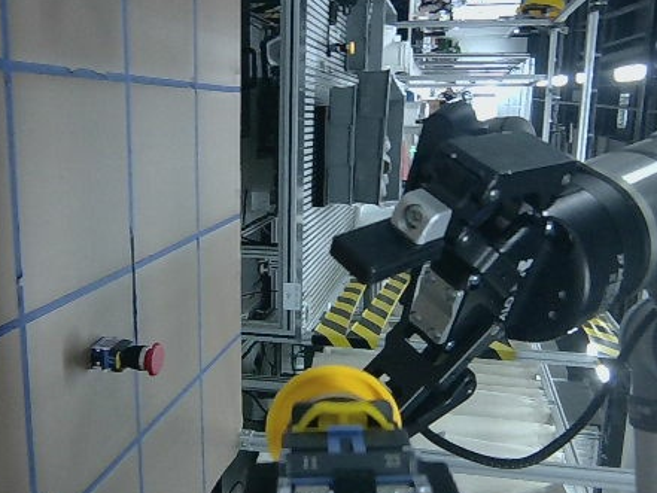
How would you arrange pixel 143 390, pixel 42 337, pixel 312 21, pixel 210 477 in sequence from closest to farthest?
pixel 42 337 < pixel 143 390 < pixel 210 477 < pixel 312 21

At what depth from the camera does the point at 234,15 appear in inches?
48.60

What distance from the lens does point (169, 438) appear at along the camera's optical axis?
1.036 meters

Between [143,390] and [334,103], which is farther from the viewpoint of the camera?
[334,103]

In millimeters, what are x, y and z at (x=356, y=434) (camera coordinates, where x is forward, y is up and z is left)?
(152, -41, -6)

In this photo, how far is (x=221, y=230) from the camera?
4.052ft

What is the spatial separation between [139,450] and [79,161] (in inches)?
16.50

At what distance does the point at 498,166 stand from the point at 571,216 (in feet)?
0.243

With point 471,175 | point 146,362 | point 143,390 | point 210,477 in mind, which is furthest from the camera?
point 210,477

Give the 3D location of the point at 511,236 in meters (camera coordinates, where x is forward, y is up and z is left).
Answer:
(0.283, 0.004, -0.074)

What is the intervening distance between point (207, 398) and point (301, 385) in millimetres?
1064

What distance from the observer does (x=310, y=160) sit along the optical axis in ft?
6.653

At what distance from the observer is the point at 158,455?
0.999 metres

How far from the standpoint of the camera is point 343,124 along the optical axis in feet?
6.859

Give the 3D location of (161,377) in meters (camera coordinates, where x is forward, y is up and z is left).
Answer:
(0.999, -0.192, 0.245)

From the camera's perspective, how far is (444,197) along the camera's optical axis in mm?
259

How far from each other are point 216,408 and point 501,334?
1025 mm

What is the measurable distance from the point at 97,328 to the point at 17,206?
0.214 meters

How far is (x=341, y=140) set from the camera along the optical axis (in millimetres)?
2100

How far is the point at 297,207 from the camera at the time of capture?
1944mm

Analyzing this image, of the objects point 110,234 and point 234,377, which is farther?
point 234,377

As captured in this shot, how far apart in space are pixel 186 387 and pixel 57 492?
1.262ft

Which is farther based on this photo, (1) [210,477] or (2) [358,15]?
(2) [358,15]
